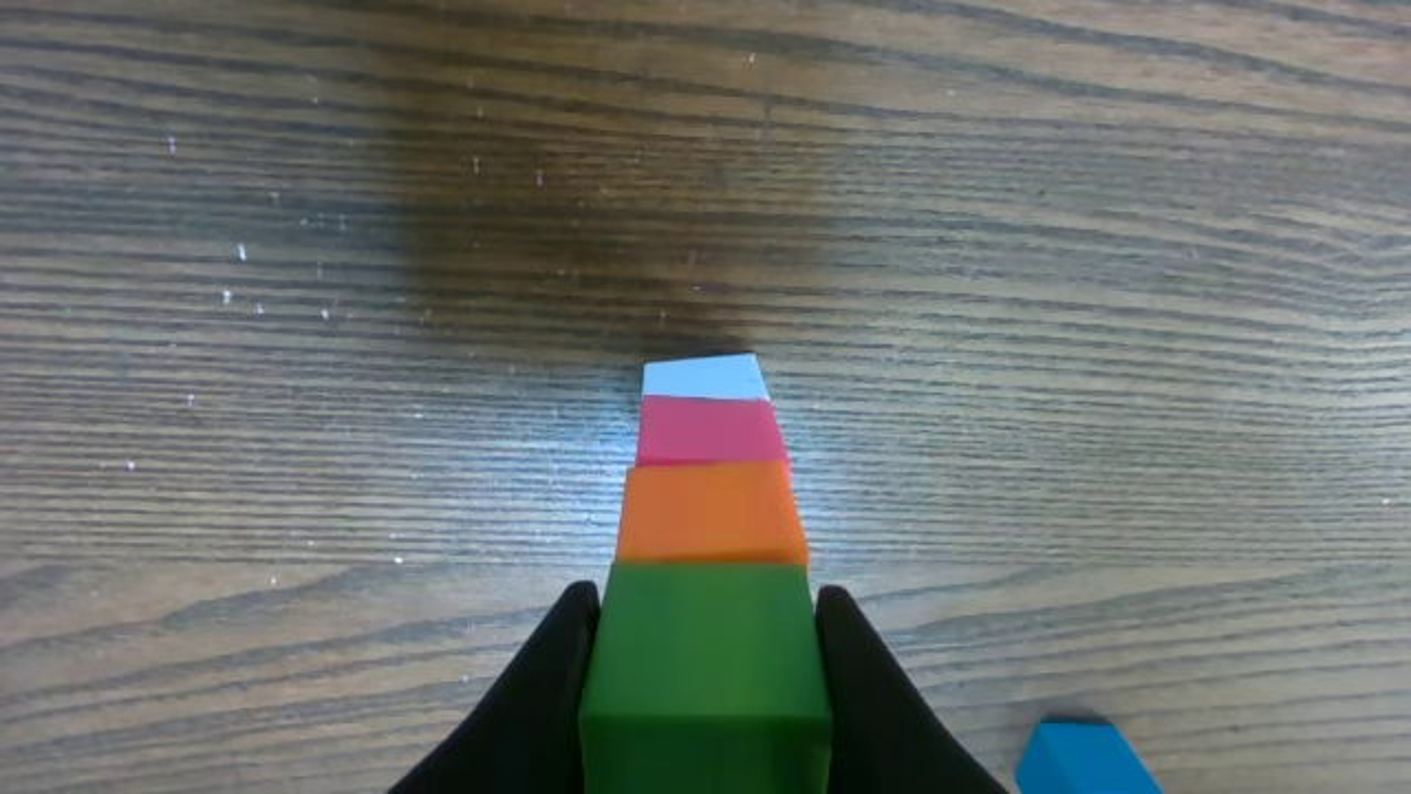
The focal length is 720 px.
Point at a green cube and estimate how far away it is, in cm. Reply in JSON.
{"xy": [702, 715], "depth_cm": 7.6}
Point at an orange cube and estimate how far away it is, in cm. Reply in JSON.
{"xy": [708, 514], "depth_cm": 10.5}
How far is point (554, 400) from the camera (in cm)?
16.9
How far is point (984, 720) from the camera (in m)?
0.21
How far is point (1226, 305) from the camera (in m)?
0.17
